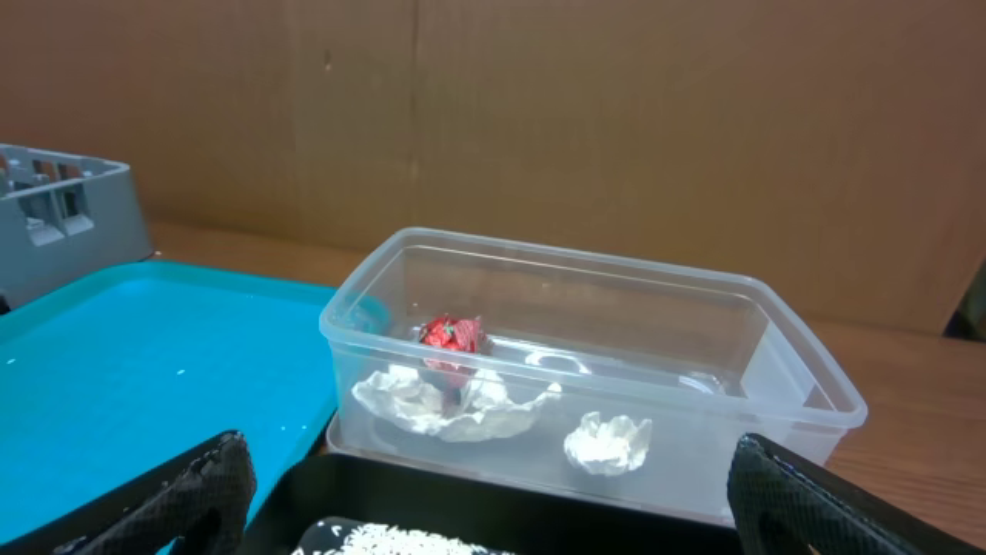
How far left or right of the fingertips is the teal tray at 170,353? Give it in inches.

Left by 10.4 in.

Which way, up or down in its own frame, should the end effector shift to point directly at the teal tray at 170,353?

Down.

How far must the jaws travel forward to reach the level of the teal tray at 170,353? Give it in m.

0.273 m.

